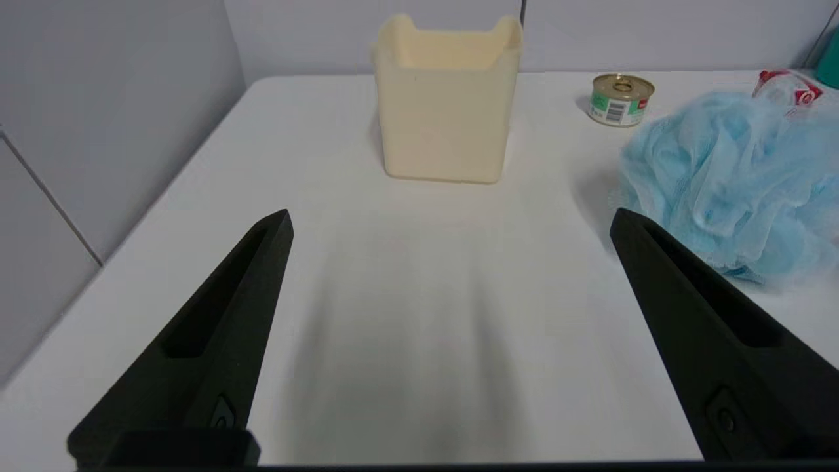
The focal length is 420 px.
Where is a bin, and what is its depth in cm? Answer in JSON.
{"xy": [447, 71], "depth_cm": 31.6}
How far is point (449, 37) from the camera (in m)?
0.388
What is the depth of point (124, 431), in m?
0.060
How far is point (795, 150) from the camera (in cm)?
23.9
